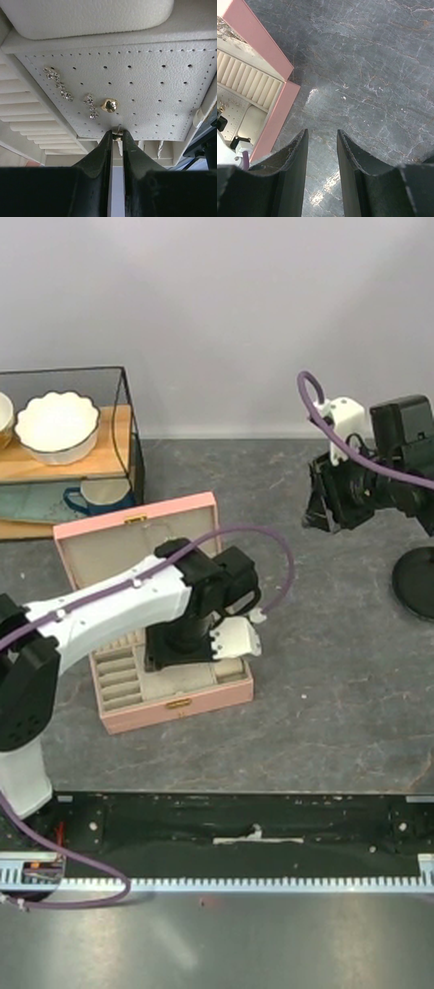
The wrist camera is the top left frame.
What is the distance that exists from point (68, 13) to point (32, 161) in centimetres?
21.3

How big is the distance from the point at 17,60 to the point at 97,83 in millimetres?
41

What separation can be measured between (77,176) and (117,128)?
0.364 ft

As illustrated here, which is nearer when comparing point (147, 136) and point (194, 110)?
point (194, 110)

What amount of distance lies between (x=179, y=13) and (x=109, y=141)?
2.97 inches

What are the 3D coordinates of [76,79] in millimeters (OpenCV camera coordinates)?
(-18, -16, 99)

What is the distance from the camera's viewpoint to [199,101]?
3.93 inches

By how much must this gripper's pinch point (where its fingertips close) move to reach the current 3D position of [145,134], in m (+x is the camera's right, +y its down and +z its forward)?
(0.022, 0.003, -0.003)

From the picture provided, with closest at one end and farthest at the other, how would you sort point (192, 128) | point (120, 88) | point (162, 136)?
1. point (120, 88)
2. point (192, 128)
3. point (162, 136)

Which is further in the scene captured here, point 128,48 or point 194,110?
point 194,110

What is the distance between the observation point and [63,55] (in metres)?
0.084

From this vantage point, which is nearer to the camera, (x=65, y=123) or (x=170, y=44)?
(x=170, y=44)

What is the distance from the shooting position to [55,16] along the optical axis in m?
0.068

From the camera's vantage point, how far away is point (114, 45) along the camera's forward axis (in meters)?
0.076

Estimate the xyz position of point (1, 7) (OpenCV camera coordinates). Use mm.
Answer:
(-41, -39, 70)

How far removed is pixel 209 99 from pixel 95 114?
0.073 m

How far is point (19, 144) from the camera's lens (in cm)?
18.8

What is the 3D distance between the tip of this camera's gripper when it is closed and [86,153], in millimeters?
71

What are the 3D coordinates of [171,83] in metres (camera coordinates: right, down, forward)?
(0.033, -0.013, 0.091)

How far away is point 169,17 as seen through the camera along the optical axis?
0.070 m

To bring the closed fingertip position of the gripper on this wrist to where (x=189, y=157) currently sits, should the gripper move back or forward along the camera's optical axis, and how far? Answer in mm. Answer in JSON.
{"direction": "forward", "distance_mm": 269}

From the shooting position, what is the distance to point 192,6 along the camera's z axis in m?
0.070

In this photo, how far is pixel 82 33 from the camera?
0.073 metres

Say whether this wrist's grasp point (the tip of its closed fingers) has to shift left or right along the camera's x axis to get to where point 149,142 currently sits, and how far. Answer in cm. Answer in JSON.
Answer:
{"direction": "right", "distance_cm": 4.1}

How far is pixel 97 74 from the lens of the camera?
0.093m

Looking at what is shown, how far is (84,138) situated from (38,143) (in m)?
0.070

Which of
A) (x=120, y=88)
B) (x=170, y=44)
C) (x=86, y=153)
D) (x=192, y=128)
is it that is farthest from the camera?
(x=86, y=153)
